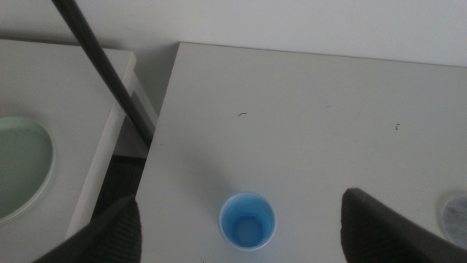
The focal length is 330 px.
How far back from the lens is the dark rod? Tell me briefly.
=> Roughly 42.5 cm from the viewpoint.
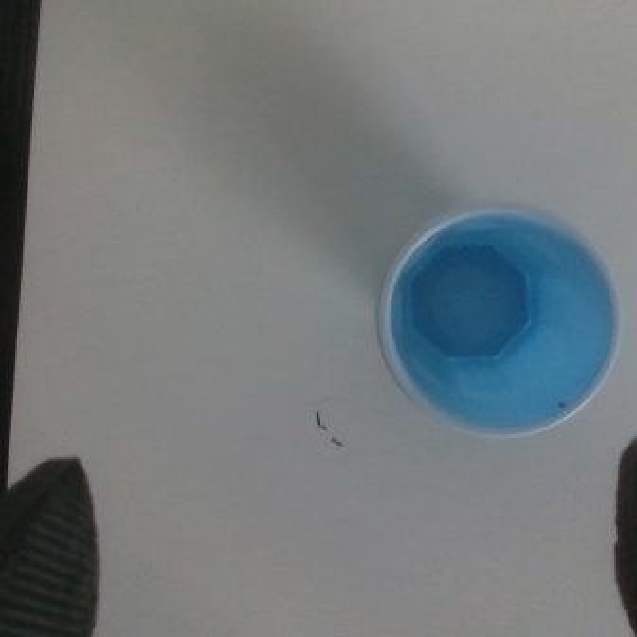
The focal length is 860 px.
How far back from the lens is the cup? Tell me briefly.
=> Roughly 33.2 cm from the viewpoint.
